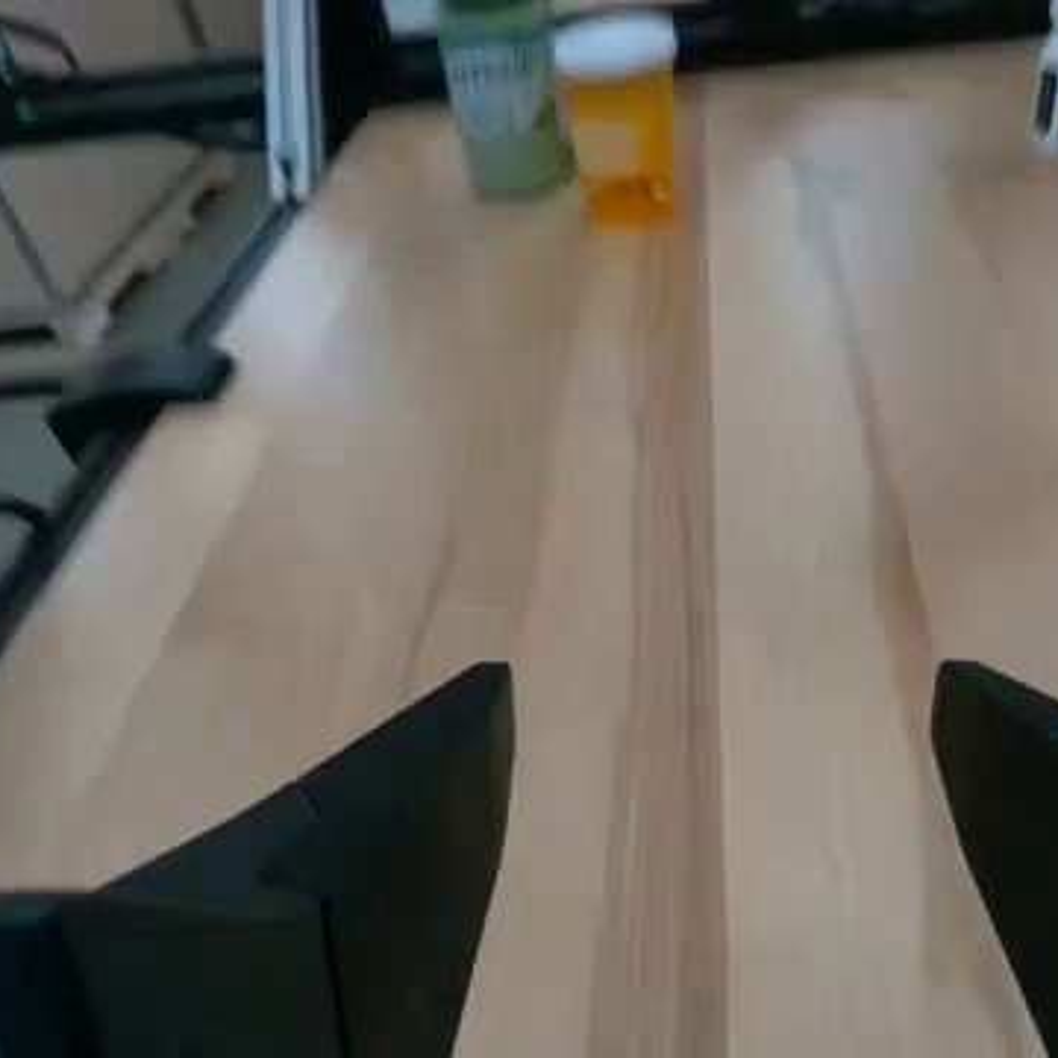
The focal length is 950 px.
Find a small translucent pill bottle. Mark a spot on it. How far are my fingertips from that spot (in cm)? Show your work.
Where the fingertips would meet: at (723, 694), depth ~ 10.9 cm
Small translucent pill bottle: at (615, 48), depth ~ 33.7 cm
Forward = object depth - fingertip depth = 33.7 - 10.9 = 22.8 cm
Right of the fingertips ~ -1.6 cm
Down from the fingertips ~ -19.1 cm
Distance = sqrt(forward**2 + right**2 + down**2) = sqrt(22.8**2 + (-1.6)**2 + (-19.1)**2) = 29.8 cm
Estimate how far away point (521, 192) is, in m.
0.41
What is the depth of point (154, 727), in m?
0.22
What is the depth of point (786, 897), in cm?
17.1
